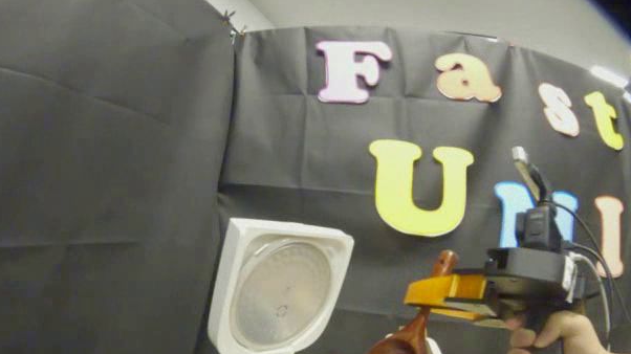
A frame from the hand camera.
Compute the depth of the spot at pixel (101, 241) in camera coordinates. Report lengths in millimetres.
725
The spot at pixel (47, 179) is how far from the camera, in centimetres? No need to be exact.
58
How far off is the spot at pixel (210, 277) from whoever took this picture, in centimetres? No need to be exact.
115
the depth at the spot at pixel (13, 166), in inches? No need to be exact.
19
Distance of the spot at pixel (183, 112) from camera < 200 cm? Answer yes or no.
Yes
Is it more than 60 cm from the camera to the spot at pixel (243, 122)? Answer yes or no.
Yes
